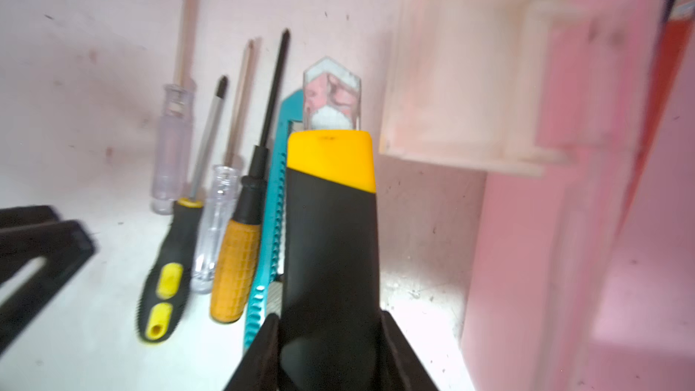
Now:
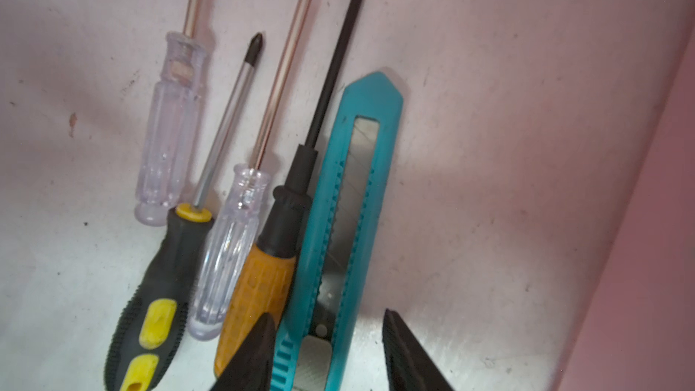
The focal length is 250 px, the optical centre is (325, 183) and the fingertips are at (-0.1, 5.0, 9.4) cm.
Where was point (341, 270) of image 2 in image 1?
[292, 230]
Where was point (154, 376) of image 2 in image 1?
[170, 322]
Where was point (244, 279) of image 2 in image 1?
[224, 242]
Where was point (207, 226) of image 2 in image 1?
[199, 210]
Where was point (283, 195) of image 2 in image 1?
[247, 181]
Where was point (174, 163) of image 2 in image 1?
[175, 171]
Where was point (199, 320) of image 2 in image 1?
[199, 279]
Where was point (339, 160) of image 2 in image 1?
[281, 152]
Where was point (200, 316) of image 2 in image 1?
[199, 276]
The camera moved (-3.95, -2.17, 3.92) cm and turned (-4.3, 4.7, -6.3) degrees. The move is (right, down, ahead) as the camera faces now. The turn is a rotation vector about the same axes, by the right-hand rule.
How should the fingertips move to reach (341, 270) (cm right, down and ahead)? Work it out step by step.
In image 1: (292, 230)
Lens distortion: small
With the camera's turn undone = (292, 230) rotated by (4.3, -4.7, 6.3) degrees = (267, 206)
Parallax in x = 267 - 341 = -74 px
Pixels from centre = 267 - 325 = -58 px
Depth = (focal length * move right - pixels from centre * move ahead) / parallax = (250 * (-3.95) - (-58) * 3.92) / (-74) = (-987.5 - (-227.36)) / (-74) = -760.14 / (-74) = 10.3 cm
Right of the camera ≈ 0.7 cm
Down from the camera ≈ 3.4 cm
From the fingertips = (right, down, depth) - fingertips = (0.7, 3.4, 10.3) - (-0.1, 5.0, 9.4) = (0.8, -1.6, 0.9) cm
Between the fingers? no
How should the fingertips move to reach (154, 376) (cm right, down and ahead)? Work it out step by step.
In image 1: (170, 322)
Lens distortion: small
With the camera's turn undone = (170, 322) rotated by (4.3, -4.7, 6.3) degrees = (133, 287)
Parallax in y = 287 - 376 = -89 px
Pixels from centre = 287 - 183 = 104 px
Depth = (focal length * move down - pixels from centre * move ahead) / parallax = (250 * (-2.17) - 104 * 3.92) / (-89) = (-542.5 - 407.68) / (-89) = -950.18 / (-89) = 10.7 cm
Right of the camera ≈ -7.3 cm
Down from the camera ≈ 7.8 cm
From the fingertips = (right, down, depth) - fingertips = (-7.3, 7.8, 10.7) - (-0.1, 5.0, 9.4) = (-7.2, 2.8, 1.3) cm
Between the fingers? no
